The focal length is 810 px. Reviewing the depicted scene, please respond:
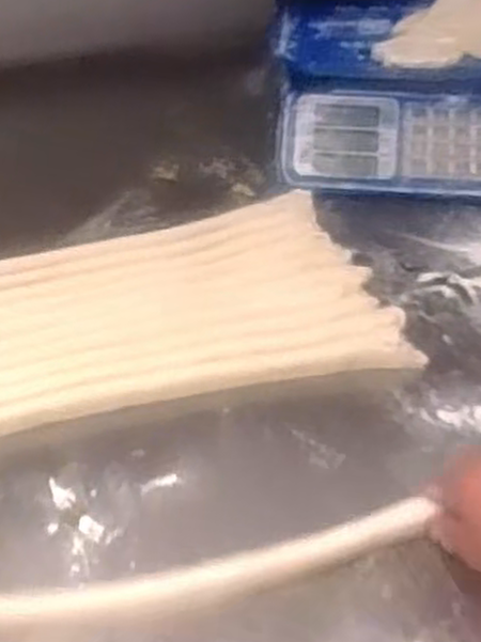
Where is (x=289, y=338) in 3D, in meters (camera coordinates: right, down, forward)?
(0.042, 0.016, 0.723)

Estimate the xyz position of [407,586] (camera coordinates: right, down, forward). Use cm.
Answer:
(11.6, 18.6, 57.1)

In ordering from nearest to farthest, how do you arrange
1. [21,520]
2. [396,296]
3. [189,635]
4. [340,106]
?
[189,635]
[21,520]
[396,296]
[340,106]

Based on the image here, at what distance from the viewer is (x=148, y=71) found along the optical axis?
43.68 inches

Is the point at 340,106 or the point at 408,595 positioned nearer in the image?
the point at 408,595

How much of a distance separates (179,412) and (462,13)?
594 mm

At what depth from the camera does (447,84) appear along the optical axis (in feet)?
2.999

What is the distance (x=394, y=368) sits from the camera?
718mm

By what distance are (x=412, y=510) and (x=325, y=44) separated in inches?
22.12

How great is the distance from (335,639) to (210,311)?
315 millimetres

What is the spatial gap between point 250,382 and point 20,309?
0.227m

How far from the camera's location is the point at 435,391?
0.712 meters

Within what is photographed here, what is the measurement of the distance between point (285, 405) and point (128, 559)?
0.190 metres

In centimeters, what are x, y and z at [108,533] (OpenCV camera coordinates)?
(-9.8, 15.9, 59.0)

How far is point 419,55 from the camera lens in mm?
919

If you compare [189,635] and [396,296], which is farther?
[396,296]

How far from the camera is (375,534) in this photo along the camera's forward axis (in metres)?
0.564

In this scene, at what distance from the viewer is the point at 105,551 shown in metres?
0.579

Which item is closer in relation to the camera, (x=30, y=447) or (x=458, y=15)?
(x=30, y=447)

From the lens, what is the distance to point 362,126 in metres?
0.910

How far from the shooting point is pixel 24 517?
1.955 feet

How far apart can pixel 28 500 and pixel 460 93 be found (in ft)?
2.062

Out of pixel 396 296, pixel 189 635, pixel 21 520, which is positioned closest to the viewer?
pixel 189 635
